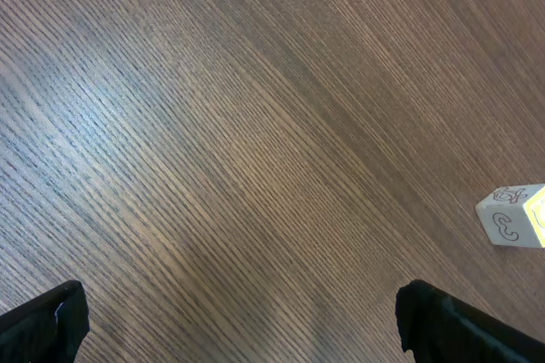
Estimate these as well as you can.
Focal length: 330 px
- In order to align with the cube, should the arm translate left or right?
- Right.
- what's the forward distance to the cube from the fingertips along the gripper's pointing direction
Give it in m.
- 0.095 metres.
